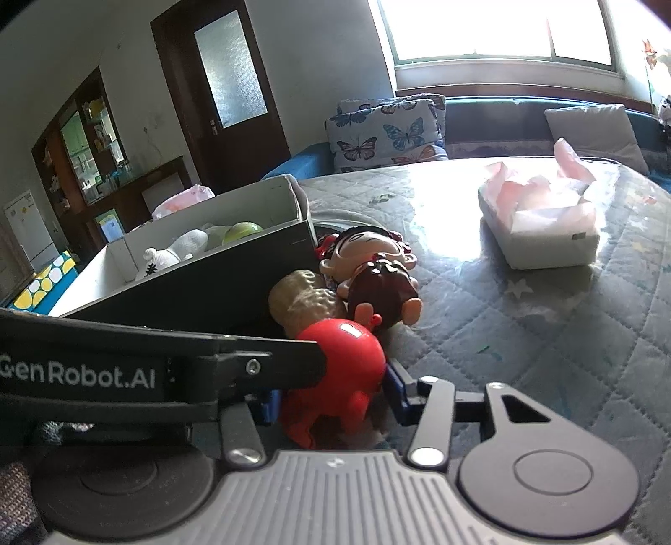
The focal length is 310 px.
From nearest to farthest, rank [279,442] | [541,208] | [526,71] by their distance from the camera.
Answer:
[279,442] < [541,208] < [526,71]

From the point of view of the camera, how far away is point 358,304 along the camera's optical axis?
0.568 feet

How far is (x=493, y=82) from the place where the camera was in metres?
1.78

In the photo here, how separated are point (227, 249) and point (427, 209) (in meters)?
0.24

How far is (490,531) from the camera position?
3.3cm

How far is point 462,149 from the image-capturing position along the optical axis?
5.072 ft

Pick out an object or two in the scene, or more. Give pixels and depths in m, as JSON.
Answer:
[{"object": "red toy", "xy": [344, 356], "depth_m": 0.121}, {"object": "bench", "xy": [545, 336], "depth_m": 0.162}]

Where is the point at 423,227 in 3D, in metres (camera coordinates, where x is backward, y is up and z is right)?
(-0.316, 0.067, 0.093)

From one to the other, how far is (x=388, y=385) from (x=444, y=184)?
0.37 m

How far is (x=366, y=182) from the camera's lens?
19.58 inches

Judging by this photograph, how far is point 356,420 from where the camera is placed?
0.395ft

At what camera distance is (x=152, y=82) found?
1858 millimetres

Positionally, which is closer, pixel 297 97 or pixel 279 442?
pixel 279 442

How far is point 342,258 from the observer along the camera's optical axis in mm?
212

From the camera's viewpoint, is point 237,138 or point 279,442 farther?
point 237,138

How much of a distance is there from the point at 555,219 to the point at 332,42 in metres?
2.01

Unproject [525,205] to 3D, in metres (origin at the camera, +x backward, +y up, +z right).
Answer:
(-0.191, 0.062, 0.139)

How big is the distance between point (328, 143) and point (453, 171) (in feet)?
4.90
